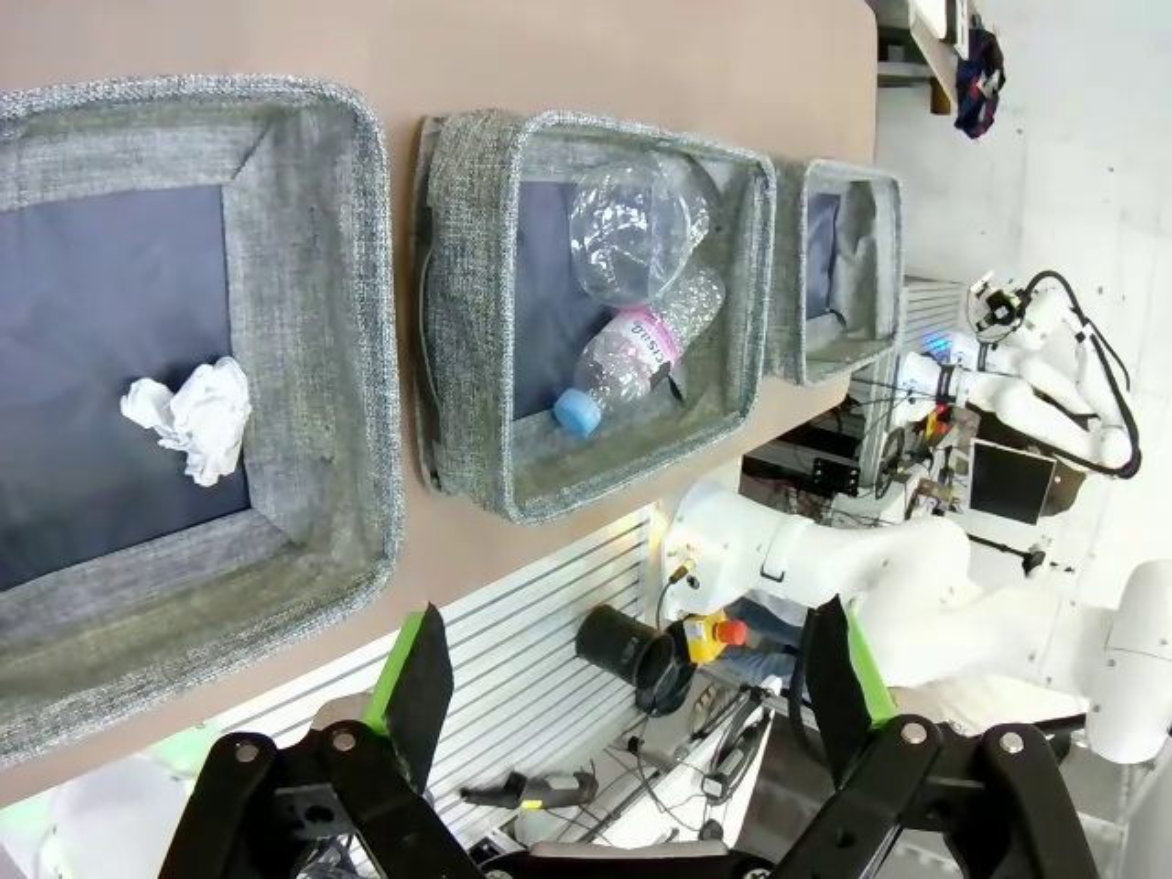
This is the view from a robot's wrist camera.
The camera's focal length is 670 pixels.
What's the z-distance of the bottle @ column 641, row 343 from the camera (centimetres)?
45.2
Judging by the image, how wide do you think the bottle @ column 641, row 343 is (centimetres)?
5.3
